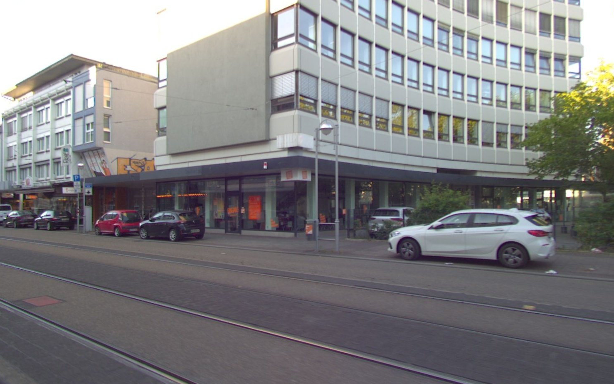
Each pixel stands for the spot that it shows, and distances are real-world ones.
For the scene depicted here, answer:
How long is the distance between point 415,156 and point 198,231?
16180mm

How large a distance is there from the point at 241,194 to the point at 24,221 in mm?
21288

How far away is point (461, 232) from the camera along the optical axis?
38.2 feet

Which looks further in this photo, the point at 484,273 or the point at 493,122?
the point at 493,122

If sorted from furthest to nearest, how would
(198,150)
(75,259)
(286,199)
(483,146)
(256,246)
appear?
1. (483,146)
2. (286,199)
3. (198,150)
4. (256,246)
5. (75,259)

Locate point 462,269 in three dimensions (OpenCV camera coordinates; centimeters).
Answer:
(396, 193, 1107)

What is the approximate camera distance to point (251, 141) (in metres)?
21.6

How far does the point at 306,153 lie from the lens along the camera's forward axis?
21.1 metres

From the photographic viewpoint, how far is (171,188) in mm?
31507

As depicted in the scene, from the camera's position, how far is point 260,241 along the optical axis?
19.6 metres

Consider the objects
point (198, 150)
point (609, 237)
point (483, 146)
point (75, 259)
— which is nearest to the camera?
point (75, 259)

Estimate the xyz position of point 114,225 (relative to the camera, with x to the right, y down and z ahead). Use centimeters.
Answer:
(-1071, 179, 2204)

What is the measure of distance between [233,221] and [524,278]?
2023cm

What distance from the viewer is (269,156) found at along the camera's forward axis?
21.4 meters

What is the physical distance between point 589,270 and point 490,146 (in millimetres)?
25776

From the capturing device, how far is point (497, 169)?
34.6 m

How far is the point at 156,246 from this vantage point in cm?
1745

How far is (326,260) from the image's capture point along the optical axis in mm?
12596

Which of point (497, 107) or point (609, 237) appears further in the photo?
point (497, 107)

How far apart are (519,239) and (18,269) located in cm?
1202

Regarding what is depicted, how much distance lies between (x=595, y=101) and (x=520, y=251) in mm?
17743

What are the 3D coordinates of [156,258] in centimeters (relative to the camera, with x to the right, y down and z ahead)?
(-440, 188, 1175)

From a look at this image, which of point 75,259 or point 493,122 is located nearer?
point 75,259
